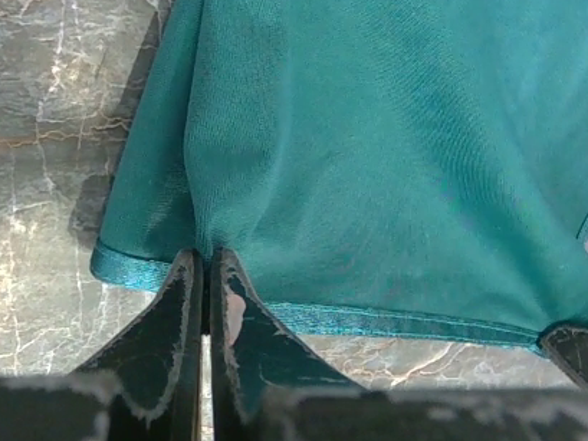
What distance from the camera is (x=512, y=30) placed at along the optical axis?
0.23 m

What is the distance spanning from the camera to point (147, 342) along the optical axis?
9.0cm

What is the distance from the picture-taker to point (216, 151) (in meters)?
0.17

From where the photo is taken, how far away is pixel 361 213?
0.723ft

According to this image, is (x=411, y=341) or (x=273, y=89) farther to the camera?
(x=411, y=341)

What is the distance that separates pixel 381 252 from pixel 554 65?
0.10 m

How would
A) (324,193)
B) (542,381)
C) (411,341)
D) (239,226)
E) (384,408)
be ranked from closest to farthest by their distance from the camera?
1. (384,408)
2. (239,226)
3. (324,193)
4. (411,341)
5. (542,381)

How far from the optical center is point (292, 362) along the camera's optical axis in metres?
0.09

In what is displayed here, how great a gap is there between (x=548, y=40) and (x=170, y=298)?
19.1 cm

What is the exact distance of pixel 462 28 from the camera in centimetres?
20.9

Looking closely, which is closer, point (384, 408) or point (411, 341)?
point (384, 408)

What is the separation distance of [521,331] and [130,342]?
24.2 centimetres

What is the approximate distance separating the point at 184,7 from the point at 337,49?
0.05 meters

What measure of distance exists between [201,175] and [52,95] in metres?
0.05

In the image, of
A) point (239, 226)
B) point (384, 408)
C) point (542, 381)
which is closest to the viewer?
point (384, 408)

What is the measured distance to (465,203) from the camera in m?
0.24

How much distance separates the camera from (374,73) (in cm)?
19.8

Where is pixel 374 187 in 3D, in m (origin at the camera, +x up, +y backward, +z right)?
(0.012, -0.218, 0.027)

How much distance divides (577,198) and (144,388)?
26.0cm

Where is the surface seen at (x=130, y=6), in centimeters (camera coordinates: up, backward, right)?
(5.2, -14.6, -4.0)

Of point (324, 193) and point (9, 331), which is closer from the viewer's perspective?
point (9, 331)

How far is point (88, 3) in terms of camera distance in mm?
140

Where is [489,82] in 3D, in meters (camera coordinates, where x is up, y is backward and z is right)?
(0.049, -0.227, 0.068)
